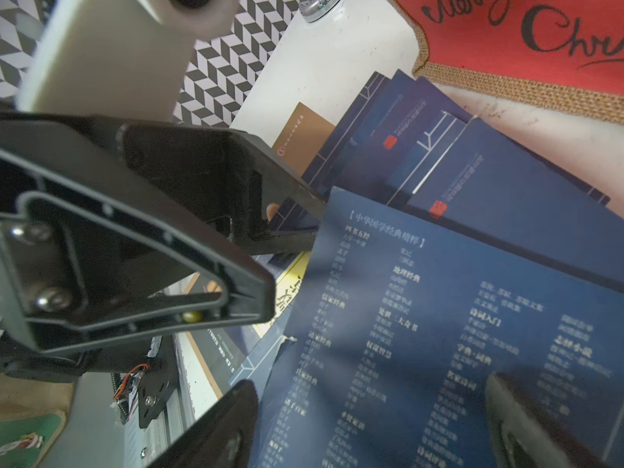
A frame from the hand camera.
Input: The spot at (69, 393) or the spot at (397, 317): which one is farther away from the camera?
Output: the spot at (69, 393)
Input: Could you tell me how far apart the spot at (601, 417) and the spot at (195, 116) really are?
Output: 68.1 centimetres
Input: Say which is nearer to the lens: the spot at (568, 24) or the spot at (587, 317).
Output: the spot at (587, 317)
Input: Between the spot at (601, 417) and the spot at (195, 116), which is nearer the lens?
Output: the spot at (601, 417)
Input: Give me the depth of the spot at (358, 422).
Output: 9.5 centimetres
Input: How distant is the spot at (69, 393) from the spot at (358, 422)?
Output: 69.9 centimetres
